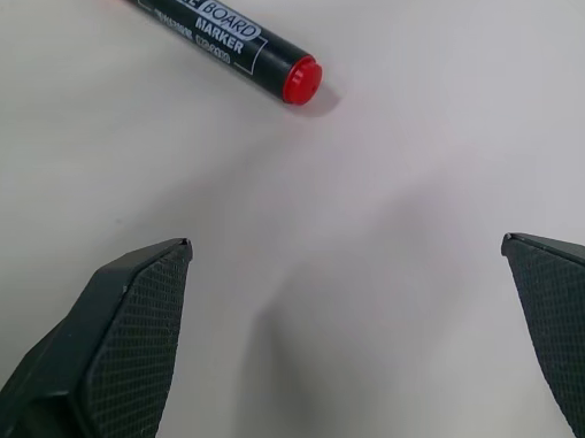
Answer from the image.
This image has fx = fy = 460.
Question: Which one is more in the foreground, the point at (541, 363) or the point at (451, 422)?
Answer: the point at (541, 363)

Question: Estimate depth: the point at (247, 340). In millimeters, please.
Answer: ~118mm

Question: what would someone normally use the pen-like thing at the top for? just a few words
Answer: writing on a whiteboard

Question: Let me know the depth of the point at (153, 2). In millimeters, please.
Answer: ~161mm

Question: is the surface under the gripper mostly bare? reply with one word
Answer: yes

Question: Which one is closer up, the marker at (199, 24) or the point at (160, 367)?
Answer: the point at (160, 367)

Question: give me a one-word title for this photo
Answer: marker

